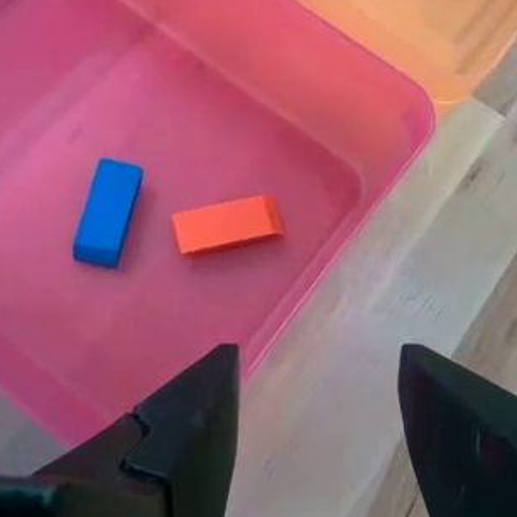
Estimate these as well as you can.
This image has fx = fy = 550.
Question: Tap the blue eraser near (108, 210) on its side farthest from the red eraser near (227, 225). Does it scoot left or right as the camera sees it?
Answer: right

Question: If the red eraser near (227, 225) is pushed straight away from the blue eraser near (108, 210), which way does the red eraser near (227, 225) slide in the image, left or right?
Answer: right

